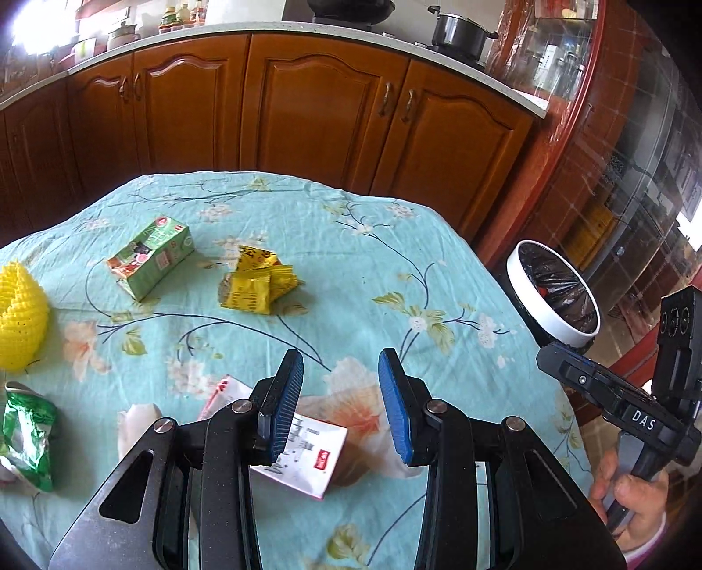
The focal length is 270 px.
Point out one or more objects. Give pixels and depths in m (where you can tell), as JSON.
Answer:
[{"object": "green foil bag", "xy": [29, 439]}, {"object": "floral table", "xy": [377, 272], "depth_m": 0.290}, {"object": "white-and-red packet", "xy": [307, 456], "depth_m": 0.133}, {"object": "yellow wrapper", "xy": [257, 285], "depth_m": 0.203}, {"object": "green carton", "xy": [152, 257], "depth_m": 0.202}]

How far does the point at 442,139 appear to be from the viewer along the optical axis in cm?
70.1

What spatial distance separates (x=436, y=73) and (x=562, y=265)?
1.979 feet

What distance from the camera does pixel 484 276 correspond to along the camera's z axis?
0.324m

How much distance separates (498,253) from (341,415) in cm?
92.8

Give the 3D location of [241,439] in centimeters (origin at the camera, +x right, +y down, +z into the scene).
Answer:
(-2.7, 4.3, 6.5)

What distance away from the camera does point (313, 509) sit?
130mm

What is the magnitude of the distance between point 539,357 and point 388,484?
5.31 inches

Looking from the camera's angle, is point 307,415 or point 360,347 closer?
point 307,415

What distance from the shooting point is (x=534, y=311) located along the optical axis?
290 millimetres

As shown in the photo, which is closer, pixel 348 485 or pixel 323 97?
pixel 348 485

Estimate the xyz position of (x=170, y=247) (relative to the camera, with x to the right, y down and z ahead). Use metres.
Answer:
(-0.160, -0.039, 0.221)

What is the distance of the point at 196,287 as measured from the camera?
228mm

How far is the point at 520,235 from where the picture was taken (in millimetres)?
755

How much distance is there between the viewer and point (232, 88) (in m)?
0.605

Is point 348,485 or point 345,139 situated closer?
point 348,485

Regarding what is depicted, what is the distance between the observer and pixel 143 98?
576 mm

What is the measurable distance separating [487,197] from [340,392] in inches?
36.22
